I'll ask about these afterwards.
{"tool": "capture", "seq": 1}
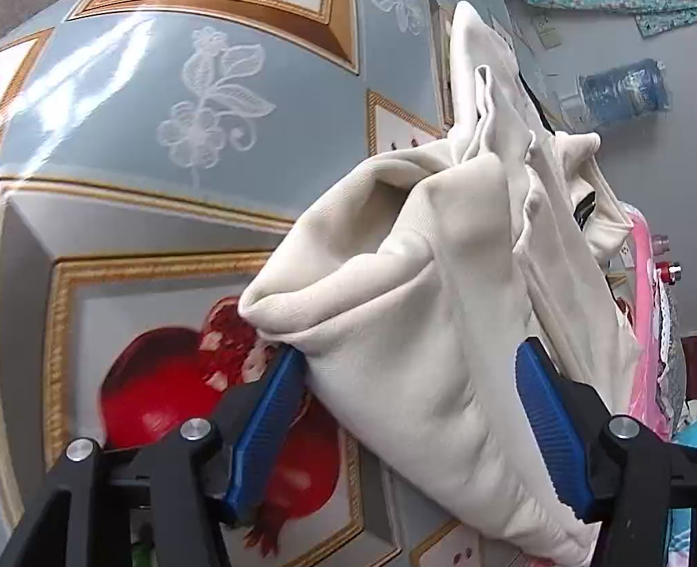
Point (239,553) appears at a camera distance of 10.5 centimetres.
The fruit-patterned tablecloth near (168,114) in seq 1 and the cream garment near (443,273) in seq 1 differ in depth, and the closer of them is the fruit-patterned tablecloth.
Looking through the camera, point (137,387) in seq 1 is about 9.7 centimetres away.
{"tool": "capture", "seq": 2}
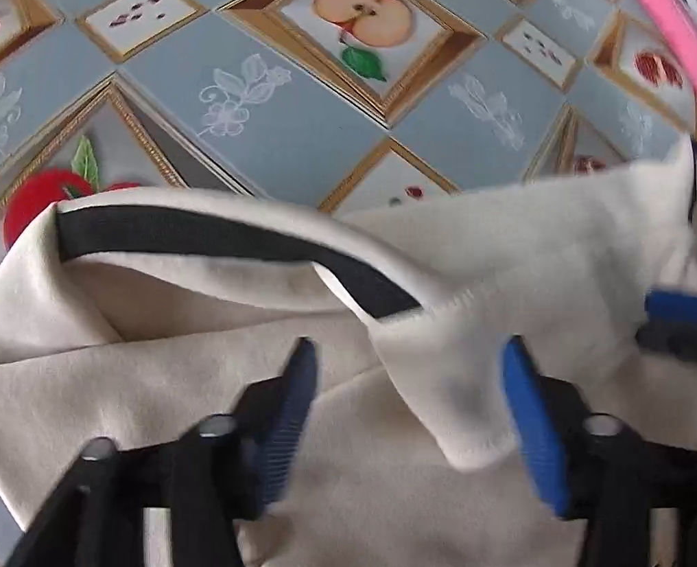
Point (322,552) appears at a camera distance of 11.8 centimetres.
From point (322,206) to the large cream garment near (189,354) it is 8.7 centimetres.
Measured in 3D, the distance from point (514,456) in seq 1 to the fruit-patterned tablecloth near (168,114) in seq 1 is 18.9 centimetres.
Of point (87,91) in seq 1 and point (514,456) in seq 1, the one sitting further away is point (514,456) in seq 1.
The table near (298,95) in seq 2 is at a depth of 20.0 centimetres.
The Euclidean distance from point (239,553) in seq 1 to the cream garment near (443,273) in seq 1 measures 11.9 centimetres.
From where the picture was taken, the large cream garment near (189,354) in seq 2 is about 13.4 centimetres away.
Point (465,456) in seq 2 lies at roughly 13.0 centimetres from the camera.
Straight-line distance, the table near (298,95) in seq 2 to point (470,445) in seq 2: 17.9 centimetres.
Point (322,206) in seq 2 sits 18.3 centimetres from the camera.
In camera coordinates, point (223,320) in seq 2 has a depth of 14.6 centimetres.
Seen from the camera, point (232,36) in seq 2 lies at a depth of 20.4 centimetres.
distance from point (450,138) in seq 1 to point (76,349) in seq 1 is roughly 19.8 centimetres
